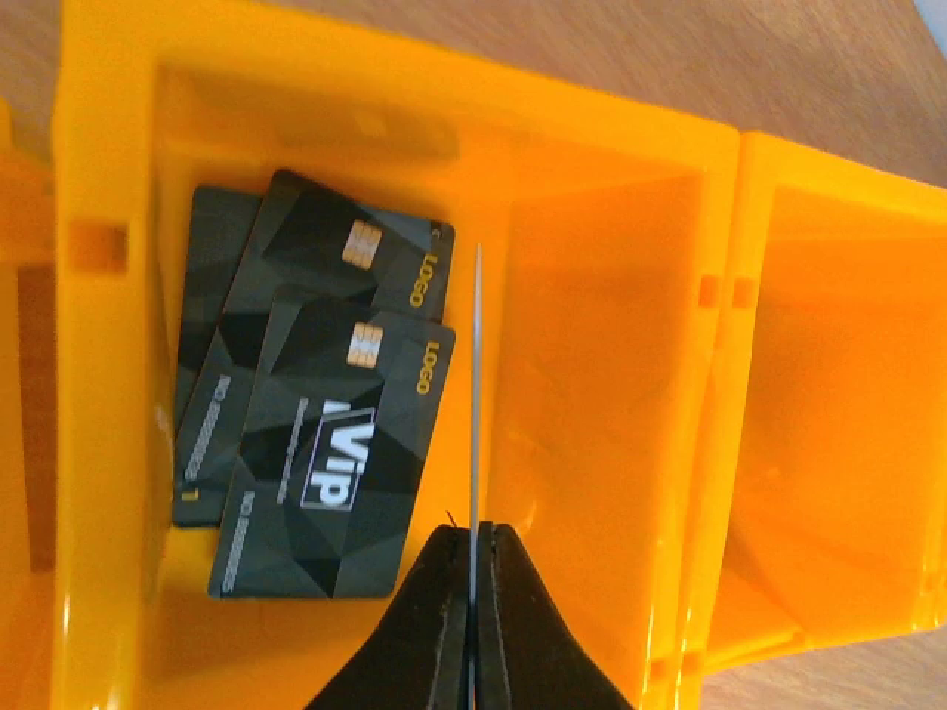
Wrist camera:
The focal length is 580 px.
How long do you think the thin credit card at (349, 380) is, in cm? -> 8.4
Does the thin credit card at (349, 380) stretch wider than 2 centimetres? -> Yes.
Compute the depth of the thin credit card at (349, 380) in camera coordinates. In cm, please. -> 16.1
